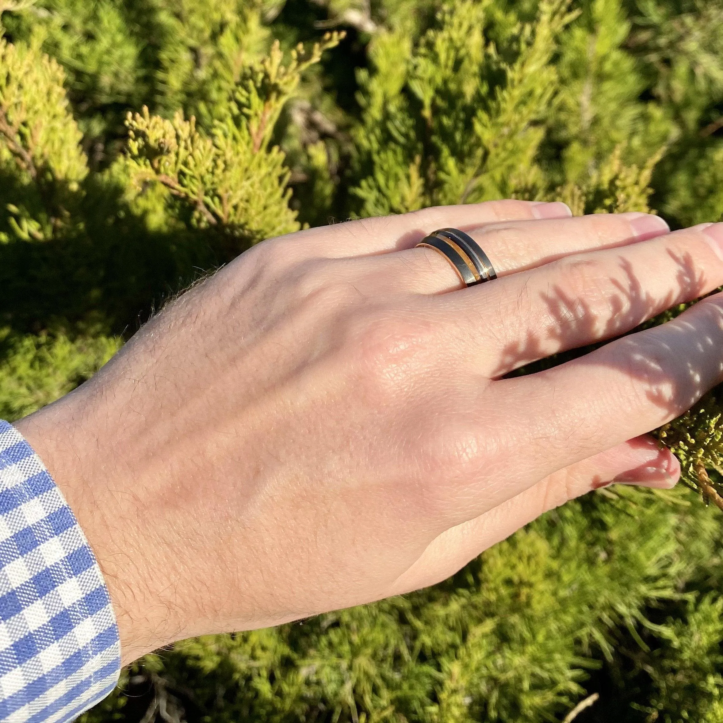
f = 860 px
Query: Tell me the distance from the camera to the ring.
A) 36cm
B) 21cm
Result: B
